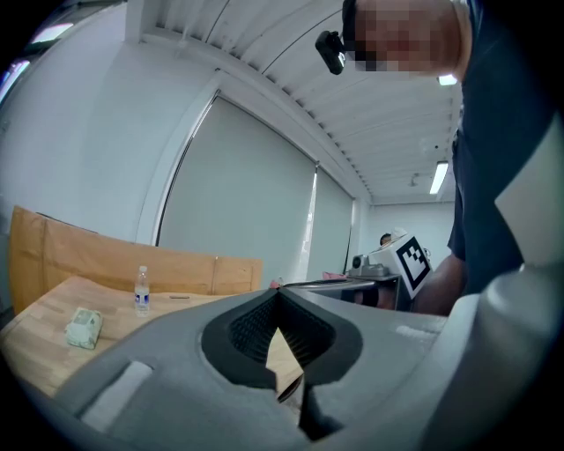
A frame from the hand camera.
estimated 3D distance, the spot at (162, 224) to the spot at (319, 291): 116 centimetres.
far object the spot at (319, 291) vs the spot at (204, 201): The spot at (204, 201).
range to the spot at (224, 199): 114 centimetres.
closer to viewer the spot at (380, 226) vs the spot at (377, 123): The spot at (377, 123).
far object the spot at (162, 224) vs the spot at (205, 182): The spot at (205, 182).
